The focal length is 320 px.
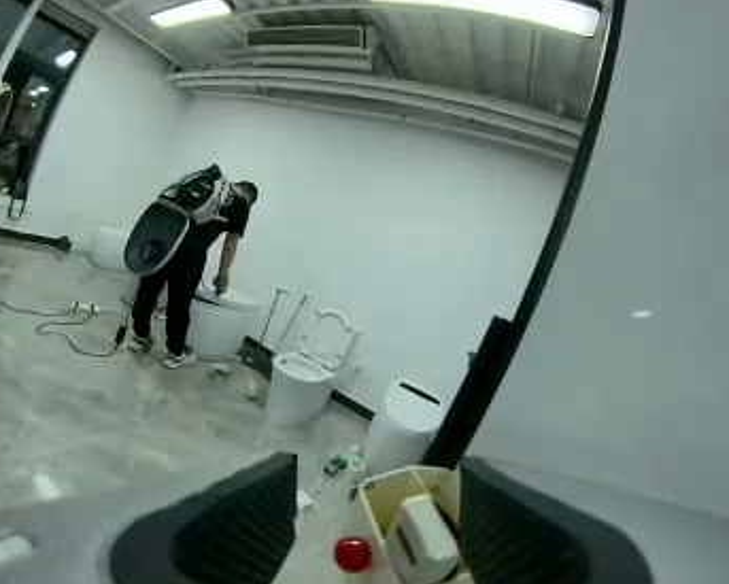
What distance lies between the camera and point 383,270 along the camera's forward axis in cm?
263.1

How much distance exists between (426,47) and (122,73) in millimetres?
3648

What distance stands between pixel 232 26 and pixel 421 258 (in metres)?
2.920

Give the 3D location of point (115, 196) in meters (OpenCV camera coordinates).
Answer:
(-3.253, -1.265, 3.532)

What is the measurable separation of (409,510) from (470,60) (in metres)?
2.774

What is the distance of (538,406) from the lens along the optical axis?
0.793ft

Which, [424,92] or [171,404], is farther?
[424,92]

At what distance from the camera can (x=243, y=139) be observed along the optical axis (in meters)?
3.339

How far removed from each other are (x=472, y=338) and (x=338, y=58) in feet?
8.205

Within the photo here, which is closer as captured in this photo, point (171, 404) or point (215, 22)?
point (171, 404)

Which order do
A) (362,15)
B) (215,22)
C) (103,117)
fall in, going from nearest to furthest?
(362,15), (215,22), (103,117)

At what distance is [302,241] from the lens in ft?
9.567

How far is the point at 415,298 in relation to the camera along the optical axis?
252.0cm

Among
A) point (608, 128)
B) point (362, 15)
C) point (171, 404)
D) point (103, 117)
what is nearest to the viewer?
point (608, 128)

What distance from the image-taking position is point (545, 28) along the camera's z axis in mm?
1193

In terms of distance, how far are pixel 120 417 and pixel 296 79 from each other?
9.830 feet

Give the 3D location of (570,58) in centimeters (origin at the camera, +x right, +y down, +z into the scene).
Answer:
(129.8, -150.1, 156.5)

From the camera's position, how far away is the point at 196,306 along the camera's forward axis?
91.06 inches

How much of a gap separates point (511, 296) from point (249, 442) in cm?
203.2

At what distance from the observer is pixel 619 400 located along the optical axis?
0.182 m

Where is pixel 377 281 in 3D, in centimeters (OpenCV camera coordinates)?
(10.5, -8.8, 264.0)

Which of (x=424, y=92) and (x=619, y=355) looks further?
(x=424, y=92)

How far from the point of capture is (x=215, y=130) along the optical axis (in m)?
3.547
